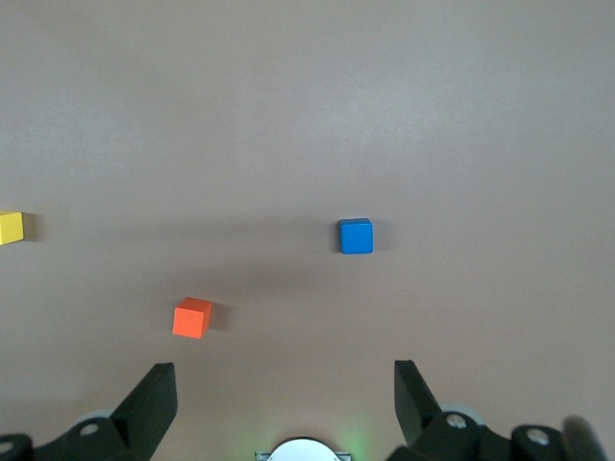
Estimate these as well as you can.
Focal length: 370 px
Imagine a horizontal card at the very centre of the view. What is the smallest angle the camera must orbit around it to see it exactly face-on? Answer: Around 11 deg
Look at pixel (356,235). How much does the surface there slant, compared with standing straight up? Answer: Around 85 deg
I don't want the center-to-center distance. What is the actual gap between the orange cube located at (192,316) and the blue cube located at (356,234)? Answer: Around 25 centimetres
